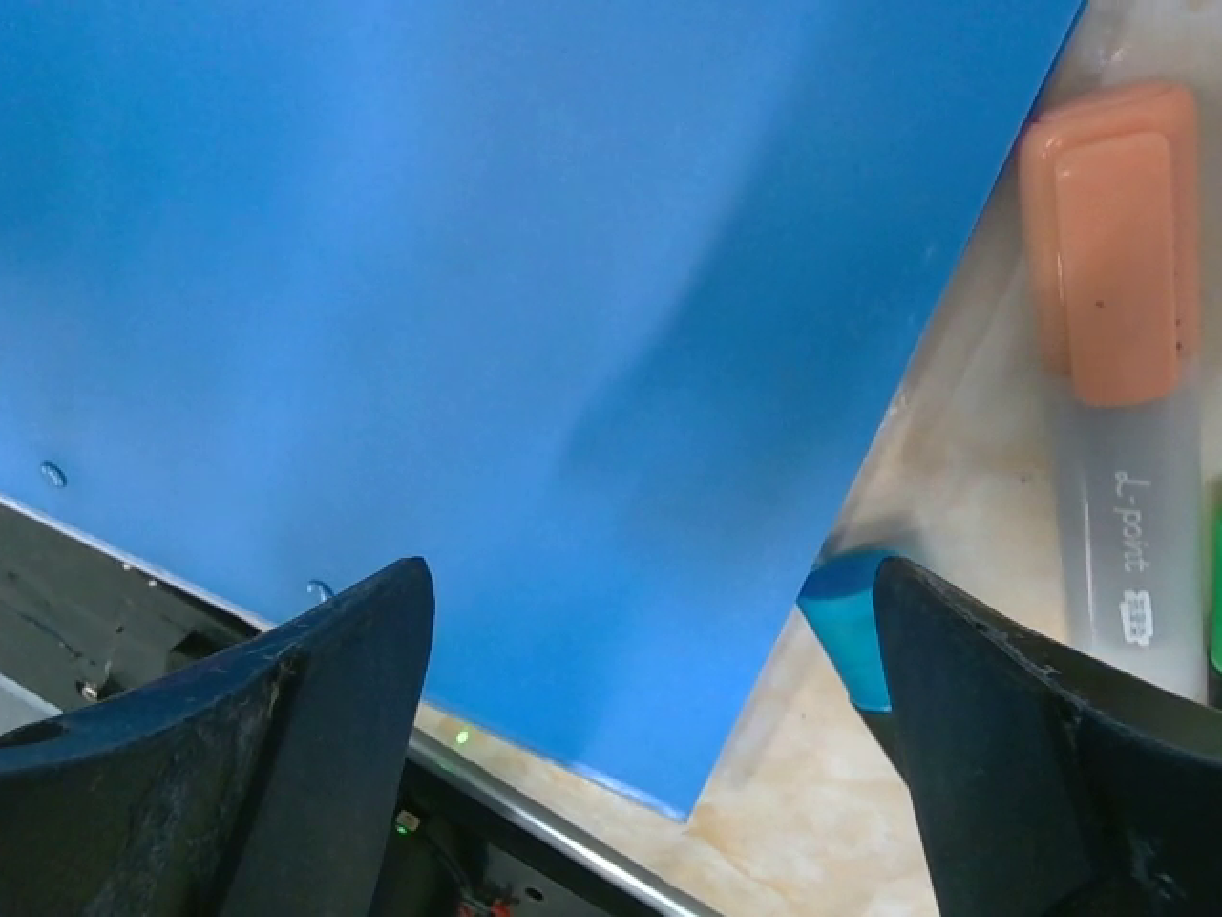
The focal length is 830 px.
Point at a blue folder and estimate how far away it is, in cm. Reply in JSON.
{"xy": [451, 281], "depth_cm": 17.1}
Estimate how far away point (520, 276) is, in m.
0.17
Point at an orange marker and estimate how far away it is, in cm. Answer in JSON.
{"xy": [1110, 148], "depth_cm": 11.4}
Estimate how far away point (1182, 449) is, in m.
0.14
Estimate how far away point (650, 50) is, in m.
0.14
